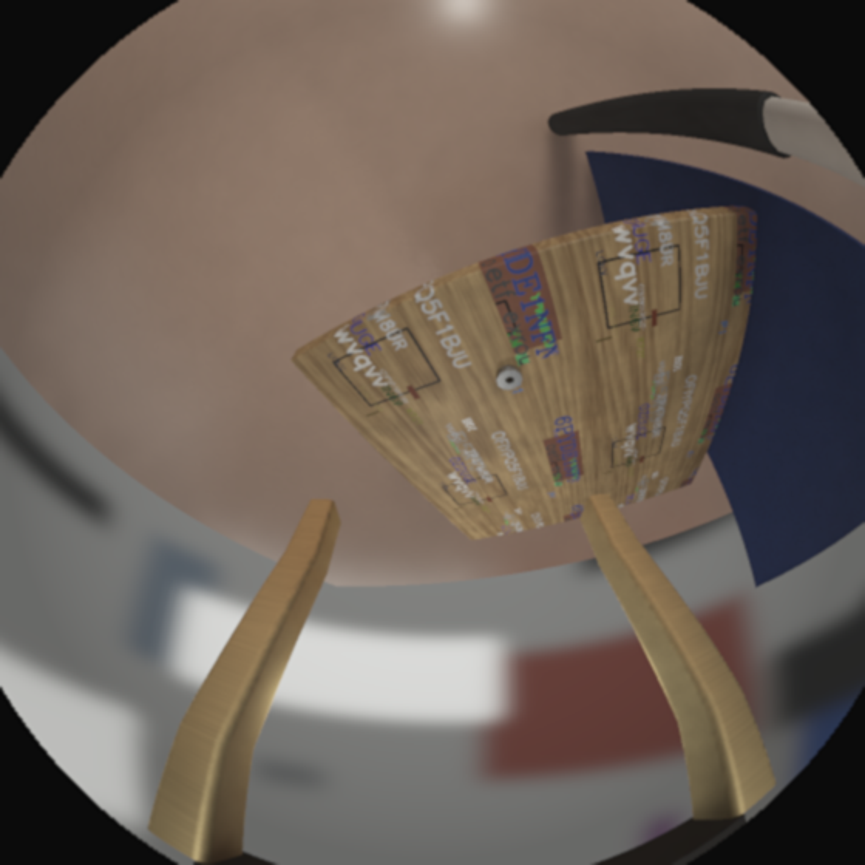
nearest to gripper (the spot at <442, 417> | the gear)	The gear.
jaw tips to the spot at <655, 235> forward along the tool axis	10 inches.
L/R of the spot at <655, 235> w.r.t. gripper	Right.
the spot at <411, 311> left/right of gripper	Left.
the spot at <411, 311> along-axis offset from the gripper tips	11 inches.
